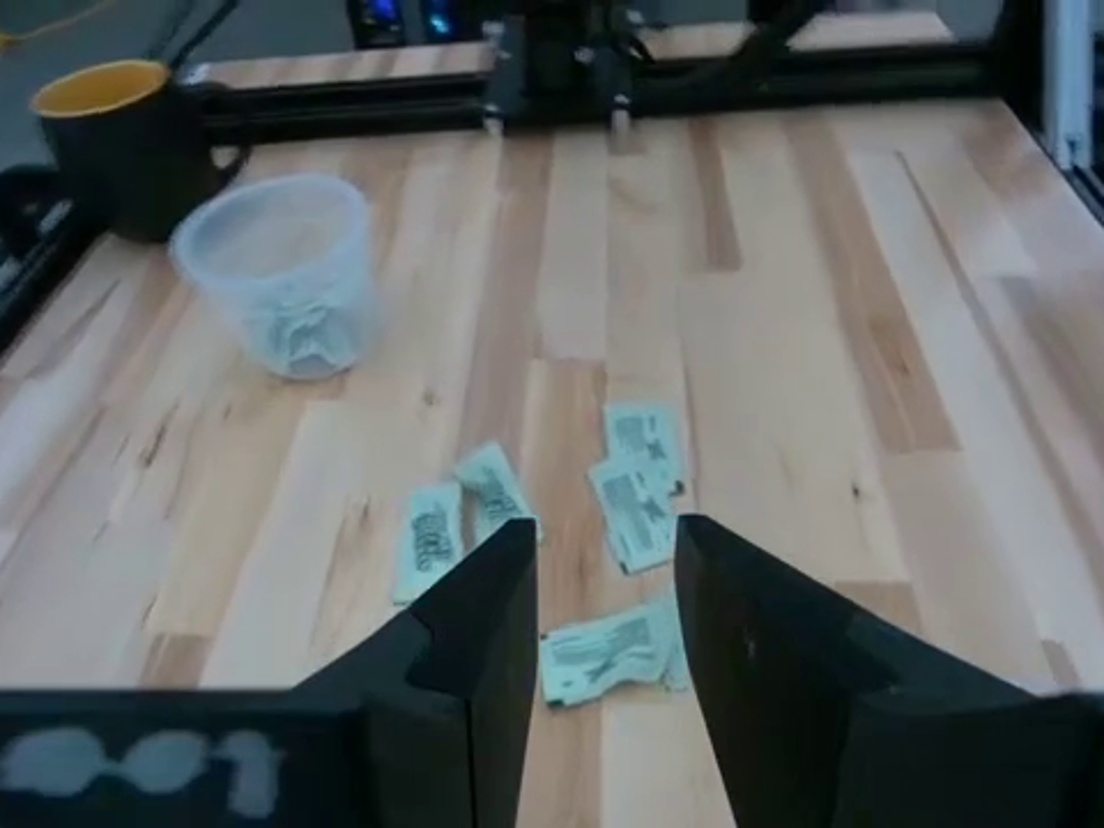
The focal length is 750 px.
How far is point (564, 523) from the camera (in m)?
0.362
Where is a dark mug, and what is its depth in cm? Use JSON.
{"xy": [134, 171], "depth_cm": 51.4}
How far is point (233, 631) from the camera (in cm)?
33.7
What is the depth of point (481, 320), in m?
0.471
